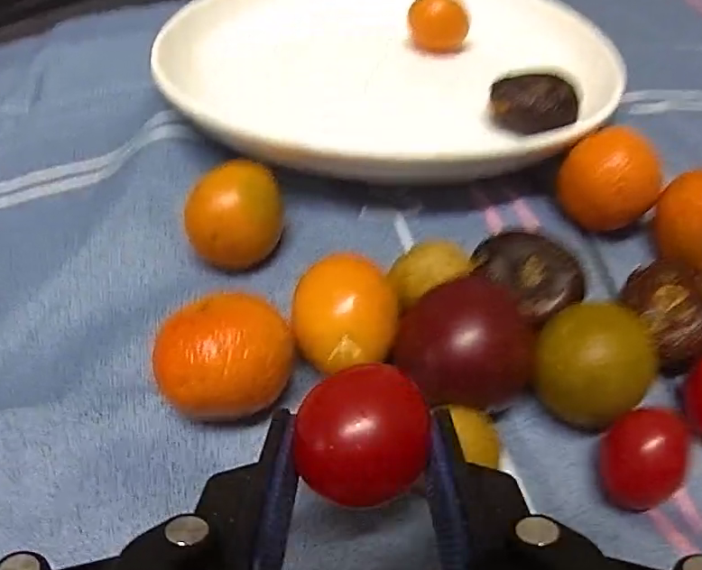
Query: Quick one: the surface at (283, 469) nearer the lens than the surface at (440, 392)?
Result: Yes.
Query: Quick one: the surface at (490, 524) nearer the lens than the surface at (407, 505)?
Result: Yes.
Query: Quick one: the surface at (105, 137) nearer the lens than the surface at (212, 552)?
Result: No.
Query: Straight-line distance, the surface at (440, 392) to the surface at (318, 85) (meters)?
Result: 0.199
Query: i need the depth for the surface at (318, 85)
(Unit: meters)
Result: 0.286
